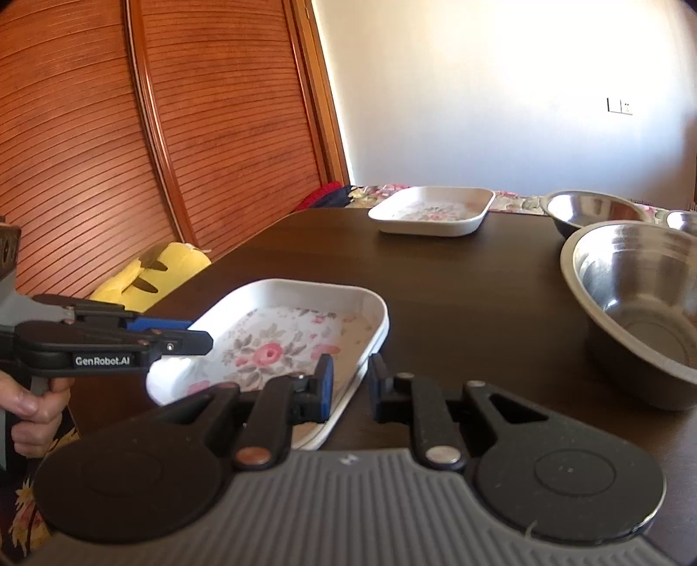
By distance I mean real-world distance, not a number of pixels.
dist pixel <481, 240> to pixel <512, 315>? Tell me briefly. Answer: Somewhere around 5.0 in.
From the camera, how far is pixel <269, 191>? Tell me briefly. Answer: 42.9 in or so.
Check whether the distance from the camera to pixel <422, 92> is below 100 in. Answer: yep
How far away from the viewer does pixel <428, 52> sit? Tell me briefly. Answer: Maybe 61.7 in.
